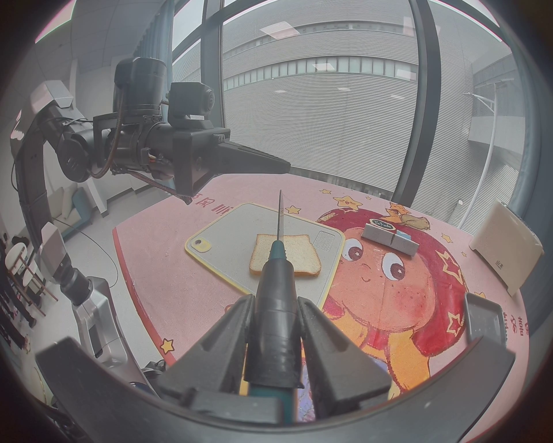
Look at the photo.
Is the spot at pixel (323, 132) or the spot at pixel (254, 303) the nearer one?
spot at pixel (254, 303)
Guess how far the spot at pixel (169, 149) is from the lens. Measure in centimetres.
10.9
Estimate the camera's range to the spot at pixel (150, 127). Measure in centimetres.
10.8
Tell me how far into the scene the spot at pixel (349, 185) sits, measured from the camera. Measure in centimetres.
87.9
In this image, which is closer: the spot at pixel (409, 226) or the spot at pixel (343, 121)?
spot at pixel (409, 226)
